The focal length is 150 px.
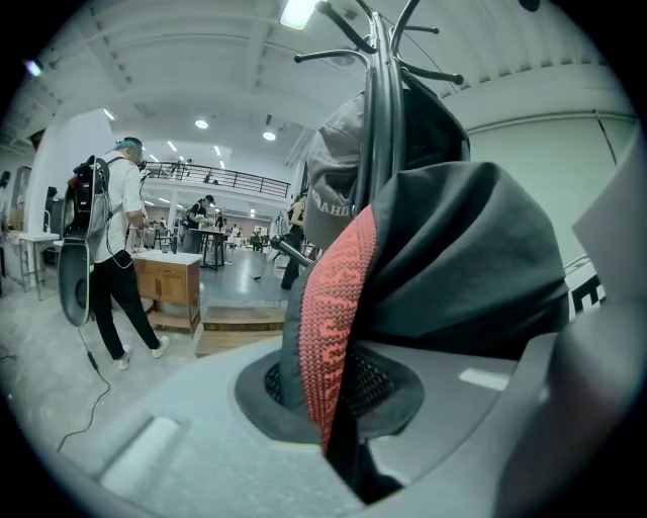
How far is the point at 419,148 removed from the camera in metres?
0.125

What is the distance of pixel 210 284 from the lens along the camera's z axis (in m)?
1.965

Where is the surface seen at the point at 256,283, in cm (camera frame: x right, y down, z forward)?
(-107.8, 46.4, 235.5)

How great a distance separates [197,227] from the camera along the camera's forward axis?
231.0cm

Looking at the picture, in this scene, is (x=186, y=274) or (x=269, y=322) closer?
(x=186, y=274)

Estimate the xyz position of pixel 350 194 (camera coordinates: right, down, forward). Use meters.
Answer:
(0.036, -0.078, 0.186)

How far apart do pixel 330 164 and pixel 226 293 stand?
7.223 ft

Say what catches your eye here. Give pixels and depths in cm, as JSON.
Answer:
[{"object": "grey cap", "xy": [339, 163], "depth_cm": 17.8}]

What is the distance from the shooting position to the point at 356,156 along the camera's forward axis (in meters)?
0.177

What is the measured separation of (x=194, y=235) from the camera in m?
2.280

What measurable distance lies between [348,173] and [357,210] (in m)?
0.062

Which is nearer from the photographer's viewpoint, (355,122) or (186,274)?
(355,122)

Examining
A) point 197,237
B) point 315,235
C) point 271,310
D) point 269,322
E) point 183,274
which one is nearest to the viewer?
point 315,235

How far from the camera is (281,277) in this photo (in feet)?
9.264

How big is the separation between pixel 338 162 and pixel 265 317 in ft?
5.606

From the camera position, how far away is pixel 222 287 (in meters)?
1.968

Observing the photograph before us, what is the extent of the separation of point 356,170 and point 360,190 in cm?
4.7

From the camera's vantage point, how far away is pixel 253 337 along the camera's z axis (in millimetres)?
1295
